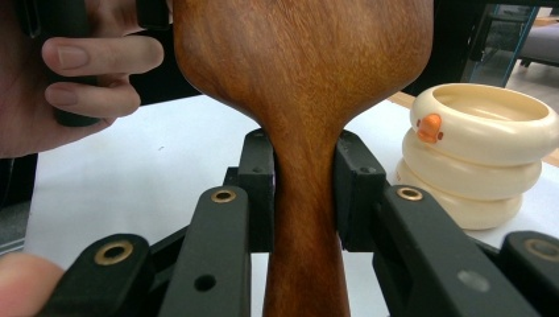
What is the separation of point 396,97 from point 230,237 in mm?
548

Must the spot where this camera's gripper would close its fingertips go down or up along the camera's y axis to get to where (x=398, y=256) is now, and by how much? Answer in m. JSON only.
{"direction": "down", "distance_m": 0.018}

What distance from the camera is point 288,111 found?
0.304 ft

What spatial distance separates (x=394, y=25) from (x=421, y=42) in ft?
0.04

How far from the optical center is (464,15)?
48.78 inches

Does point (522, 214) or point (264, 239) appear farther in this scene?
point (522, 214)

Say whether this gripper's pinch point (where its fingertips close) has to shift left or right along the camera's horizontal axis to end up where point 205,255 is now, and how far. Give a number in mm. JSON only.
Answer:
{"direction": "left", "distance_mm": 23}

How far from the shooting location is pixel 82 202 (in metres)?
0.28

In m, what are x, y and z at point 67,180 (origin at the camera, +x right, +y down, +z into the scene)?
(-0.227, 0.024, 0.306)

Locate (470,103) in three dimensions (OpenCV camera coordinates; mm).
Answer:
(172, -49, 257)

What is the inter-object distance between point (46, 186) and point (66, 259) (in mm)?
119

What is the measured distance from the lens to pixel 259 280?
0.20 meters

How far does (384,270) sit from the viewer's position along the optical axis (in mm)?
73

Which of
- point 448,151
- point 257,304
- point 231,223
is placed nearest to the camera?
point 231,223

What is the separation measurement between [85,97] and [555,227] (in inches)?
14.46

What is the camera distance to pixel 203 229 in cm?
6.0

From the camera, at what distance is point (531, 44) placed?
2.34 metres

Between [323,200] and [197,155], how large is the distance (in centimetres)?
27.8

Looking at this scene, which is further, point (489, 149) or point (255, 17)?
point (489, 149)

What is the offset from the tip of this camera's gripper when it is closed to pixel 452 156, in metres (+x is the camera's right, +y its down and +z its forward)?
(0.121, -0.008, 0.101)

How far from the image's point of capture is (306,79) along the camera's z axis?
0.299 ft

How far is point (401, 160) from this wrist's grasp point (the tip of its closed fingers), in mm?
200

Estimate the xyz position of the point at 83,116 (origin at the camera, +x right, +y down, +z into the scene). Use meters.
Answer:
(-0.115, -0.024, 0.168)

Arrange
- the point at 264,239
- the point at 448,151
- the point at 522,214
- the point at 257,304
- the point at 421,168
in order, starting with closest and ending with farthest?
the point at 264,239
the point at 257,304
the point at 448,151
the point at 421,168
the point at 522,214

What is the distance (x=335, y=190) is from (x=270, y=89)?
0.126 feet

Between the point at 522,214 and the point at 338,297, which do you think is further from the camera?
the point at 522,214

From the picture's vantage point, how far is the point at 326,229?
8.9 centimetres
